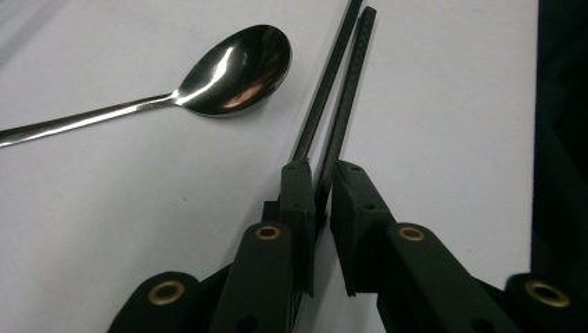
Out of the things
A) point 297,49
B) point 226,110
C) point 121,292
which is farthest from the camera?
point 297,49

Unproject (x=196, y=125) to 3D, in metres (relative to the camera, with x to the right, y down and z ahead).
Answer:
(-0.041, -0.017, 0.127)

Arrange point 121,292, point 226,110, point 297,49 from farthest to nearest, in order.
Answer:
point 297,49 > point 226,110 > point 121,292

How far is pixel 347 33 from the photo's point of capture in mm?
150

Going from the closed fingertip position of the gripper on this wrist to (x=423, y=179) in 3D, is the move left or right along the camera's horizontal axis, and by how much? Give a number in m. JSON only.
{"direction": "right", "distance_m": 0.044}

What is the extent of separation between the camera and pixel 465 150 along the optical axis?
13.0cm

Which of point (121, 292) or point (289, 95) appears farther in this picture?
point (289, 95)

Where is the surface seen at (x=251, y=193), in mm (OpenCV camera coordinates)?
(-16, 10, 117)

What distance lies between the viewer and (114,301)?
0.100 m

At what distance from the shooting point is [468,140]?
0.433 ft

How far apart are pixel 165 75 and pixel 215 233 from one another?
0.077 m

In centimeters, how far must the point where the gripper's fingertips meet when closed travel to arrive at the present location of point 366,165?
2.4

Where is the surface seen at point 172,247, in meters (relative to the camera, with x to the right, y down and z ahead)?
(-0.044, 0.029, 0.108)

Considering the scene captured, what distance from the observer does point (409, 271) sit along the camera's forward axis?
0.057 metres

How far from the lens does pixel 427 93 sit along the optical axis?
141 millimetres

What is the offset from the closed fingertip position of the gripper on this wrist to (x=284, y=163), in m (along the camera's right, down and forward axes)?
(-0.013, -0.009, 0.010)

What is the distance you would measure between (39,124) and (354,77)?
137 millimetres

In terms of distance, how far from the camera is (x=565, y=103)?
22.0cm

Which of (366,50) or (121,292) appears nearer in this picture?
(121,292)

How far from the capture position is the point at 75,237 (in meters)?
0.107

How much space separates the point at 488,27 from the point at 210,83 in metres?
0.149

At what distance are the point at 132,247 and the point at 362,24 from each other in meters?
0.144

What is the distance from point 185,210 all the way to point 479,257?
0.368ft

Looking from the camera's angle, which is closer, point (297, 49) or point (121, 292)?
point (121, 292)

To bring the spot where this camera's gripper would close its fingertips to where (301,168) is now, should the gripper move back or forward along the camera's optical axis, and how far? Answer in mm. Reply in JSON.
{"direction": "back", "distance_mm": 18}

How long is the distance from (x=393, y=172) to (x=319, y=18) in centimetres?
8.9

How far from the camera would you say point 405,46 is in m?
0.151
